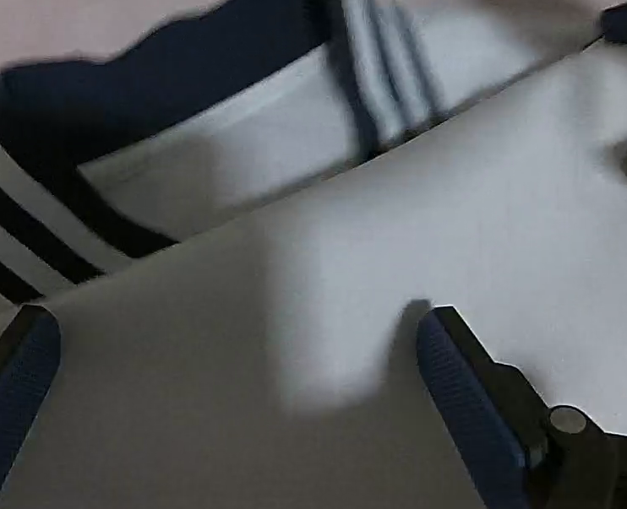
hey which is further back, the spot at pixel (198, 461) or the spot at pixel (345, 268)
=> The spot at pixel (345, 268)
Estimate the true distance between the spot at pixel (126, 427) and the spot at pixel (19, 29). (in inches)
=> 6.3 inches
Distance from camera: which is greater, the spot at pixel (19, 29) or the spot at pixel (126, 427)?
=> The spot at pixel (19, 29)
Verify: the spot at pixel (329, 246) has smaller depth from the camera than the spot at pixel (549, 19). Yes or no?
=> Yes
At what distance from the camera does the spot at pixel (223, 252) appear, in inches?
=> 5.0 inches
